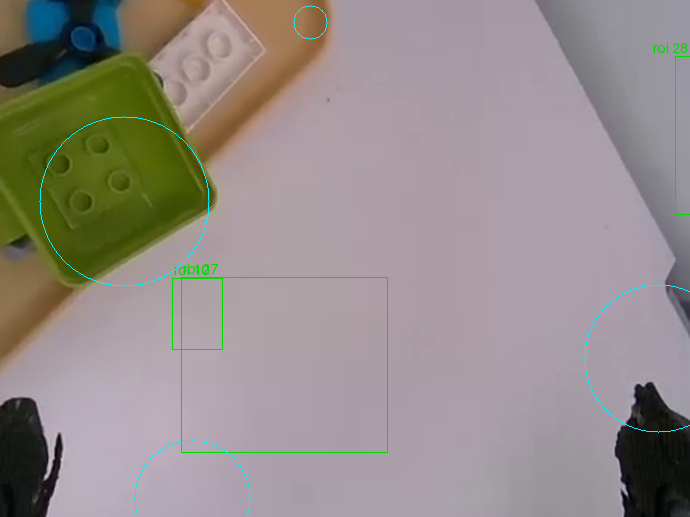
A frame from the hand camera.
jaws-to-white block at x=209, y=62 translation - 5.4cm to the left, 2.0cm up and 19.9cm forward
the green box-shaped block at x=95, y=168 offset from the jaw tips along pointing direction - 14.1cm
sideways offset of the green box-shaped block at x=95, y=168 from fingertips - 8.9cm to the left
